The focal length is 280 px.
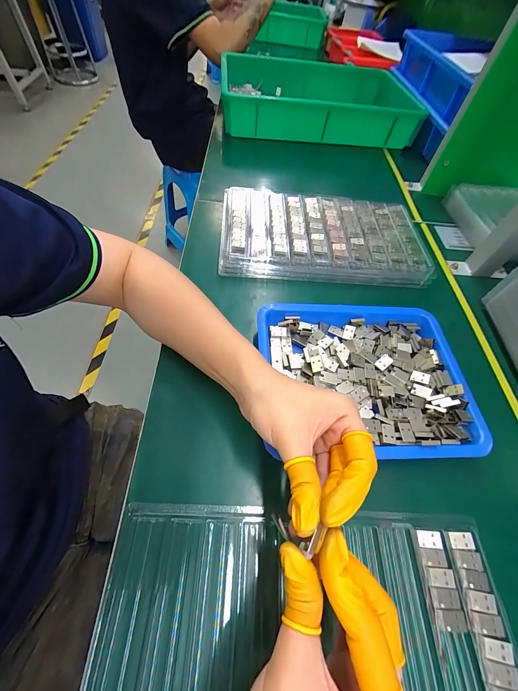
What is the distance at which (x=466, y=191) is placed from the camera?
50.8 centimetres

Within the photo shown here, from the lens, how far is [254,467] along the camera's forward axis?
271 millimetres

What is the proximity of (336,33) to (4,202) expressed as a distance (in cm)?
135.8

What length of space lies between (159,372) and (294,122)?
0.61 metres

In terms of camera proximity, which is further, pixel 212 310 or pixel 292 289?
pixel 292 289

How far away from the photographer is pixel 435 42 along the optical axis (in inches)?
25.39

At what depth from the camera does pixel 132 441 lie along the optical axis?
41.7cm

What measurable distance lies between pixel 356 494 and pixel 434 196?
608 mm

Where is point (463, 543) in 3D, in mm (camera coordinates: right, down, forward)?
(168, 162, 231)

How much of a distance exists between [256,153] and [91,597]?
801 mm

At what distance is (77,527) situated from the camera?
0.34 m

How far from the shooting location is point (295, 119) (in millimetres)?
589

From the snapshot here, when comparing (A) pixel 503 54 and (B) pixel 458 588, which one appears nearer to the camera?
(B) pixel 458 588

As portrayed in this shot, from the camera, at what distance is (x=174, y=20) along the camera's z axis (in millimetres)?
710

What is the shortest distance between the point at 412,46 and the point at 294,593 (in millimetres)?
1016

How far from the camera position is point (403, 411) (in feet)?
0.91

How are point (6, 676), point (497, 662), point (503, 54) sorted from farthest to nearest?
point (503, 54) → point (6, 676) → point (497, 662)

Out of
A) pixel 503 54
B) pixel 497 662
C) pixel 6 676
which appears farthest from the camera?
pixel 503 54

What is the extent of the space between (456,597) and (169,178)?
147.3 centimetres

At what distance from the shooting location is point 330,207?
442 mm

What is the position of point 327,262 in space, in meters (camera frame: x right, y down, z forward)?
(0.091, -0.110, 0.375)

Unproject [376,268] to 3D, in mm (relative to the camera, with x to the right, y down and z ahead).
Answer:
(160, -105, 383)
